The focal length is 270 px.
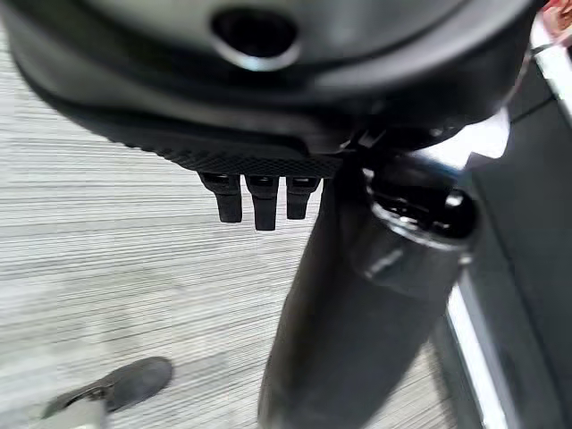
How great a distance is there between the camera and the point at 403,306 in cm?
7.0

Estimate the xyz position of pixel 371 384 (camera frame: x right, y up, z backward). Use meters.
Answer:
(0.022, -0.049, -0.083)

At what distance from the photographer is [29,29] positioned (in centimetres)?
4.3

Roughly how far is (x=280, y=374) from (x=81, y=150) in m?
0.714

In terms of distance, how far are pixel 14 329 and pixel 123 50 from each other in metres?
0.663

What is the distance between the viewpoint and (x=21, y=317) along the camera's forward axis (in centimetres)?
47.5

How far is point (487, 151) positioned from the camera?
0.072m

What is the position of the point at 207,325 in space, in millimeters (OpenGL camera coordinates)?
(-194, -216, -581)

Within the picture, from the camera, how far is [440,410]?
0.727 meters

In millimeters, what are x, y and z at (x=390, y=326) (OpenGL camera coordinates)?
(25, -28, -73)

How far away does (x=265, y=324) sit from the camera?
62.5 centimetres

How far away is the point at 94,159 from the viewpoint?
59.6 centimetres

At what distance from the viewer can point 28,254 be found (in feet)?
1.661

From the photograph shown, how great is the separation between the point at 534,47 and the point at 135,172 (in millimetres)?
1137

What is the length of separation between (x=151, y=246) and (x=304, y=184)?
561 millimetres

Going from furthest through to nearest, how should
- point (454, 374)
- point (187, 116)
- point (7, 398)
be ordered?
point (454, 374)
point (7, 398)
point (187, 116)

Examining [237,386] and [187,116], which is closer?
[187,116]

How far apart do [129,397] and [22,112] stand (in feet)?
2.051

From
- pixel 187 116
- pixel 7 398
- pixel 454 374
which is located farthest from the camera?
pixel 454 374

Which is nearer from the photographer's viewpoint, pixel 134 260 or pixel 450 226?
pixel 450 226

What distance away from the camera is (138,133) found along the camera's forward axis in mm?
62

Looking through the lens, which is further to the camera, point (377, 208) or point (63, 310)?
point (63, 310)
